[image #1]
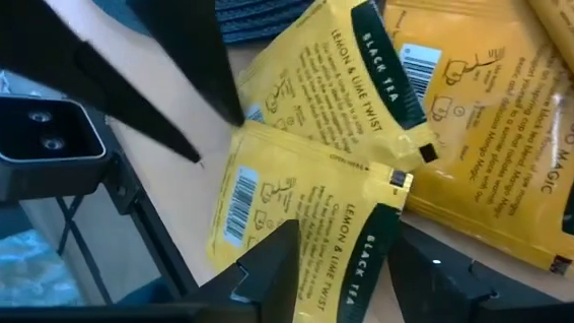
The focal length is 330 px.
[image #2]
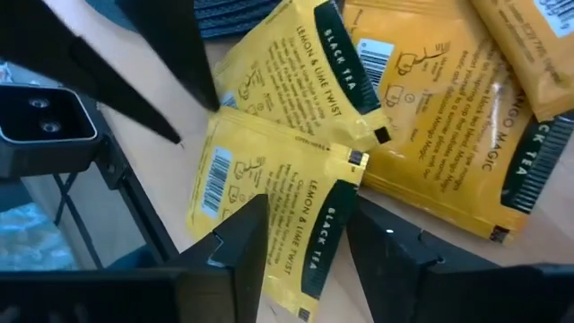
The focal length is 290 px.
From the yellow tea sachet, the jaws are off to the left as seen in the photo.
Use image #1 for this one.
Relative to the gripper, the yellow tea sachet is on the right.
